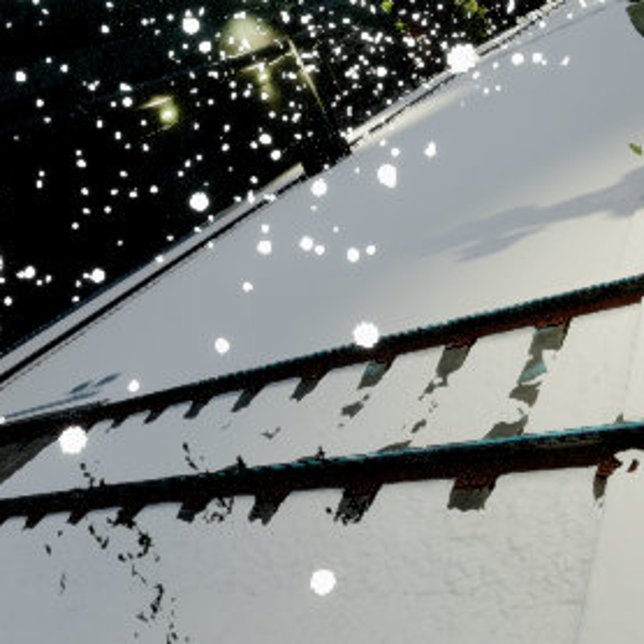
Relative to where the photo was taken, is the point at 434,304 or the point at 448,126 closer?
the point at 434,304

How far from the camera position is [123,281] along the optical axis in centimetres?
2467

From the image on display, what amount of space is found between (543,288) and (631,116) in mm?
7322

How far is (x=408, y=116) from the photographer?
120ft

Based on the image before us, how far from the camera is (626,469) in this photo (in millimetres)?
4344

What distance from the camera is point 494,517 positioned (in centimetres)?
463

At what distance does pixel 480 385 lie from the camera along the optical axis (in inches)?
247

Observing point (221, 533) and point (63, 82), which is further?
point (63, 82)

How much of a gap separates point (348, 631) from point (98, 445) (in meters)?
6.12

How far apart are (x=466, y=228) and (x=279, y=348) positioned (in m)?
3.64

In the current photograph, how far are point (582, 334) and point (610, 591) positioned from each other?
2.93m

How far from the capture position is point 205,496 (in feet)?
21.4

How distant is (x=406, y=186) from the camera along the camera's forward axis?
17.9m

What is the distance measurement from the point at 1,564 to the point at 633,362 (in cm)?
618

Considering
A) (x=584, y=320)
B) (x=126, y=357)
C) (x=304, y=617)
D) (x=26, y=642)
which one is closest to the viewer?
(x=304, y=617)

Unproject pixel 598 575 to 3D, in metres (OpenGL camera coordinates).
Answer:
(1.22, -1.10, -3.75)

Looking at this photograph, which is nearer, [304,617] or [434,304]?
[304,617]

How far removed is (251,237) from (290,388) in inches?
572

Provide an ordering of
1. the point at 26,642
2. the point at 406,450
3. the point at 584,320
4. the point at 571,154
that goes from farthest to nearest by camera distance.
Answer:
the point at 571,154 → the point at 584,320 → the point at 26,642 → the point at 406,450

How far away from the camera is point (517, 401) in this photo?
18.8 ft

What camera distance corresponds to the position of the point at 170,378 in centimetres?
1150

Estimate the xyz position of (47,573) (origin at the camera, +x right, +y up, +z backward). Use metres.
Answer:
(-2.52, -2.23, -6.92)

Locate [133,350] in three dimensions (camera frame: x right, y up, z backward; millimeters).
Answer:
(-3810, -508, -14699)
